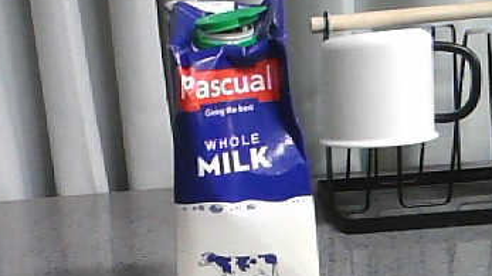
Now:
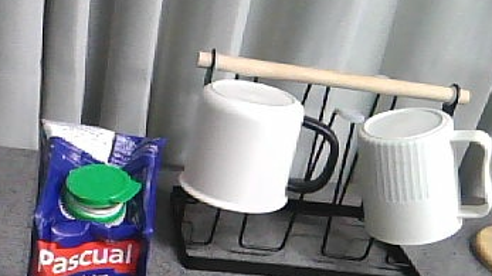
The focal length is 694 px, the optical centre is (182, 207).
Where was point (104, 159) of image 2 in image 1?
[228, 11]
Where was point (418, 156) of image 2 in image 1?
out of view
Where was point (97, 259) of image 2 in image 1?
[238, 88]
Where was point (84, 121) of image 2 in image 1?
hidden
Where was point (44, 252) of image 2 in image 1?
[185, 78]
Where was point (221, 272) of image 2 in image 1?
[389, 231]
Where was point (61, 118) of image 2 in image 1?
hidden
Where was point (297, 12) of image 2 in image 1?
out of view
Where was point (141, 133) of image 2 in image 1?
hidden
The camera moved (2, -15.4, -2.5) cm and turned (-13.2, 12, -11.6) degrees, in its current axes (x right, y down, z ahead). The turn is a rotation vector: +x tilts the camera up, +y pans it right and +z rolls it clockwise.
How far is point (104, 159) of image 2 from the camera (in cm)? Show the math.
Same point in image 1: (228, 11)
Lens distortion: small
Without the rotation = (228, 11) rotated by (13.2, -12, 11.6) degrees = (140, -177)
Shift in y = -177 − 159 = -336 px
Pixels from centre = -177 − 207 = -384 px
Depth = (focal length × move down − pixels from centre × move ahead) / shift = (694 × (-15.4) − (-384) × (-2.5)) / (-336) = (-10687.6 − 960) / (-336) = -11647.6 / (-336) = 34.7 cm
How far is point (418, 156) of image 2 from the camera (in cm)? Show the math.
Same point in image 1: out of view, so can't triangulate
Estimated depth ≈ 56.9 cm
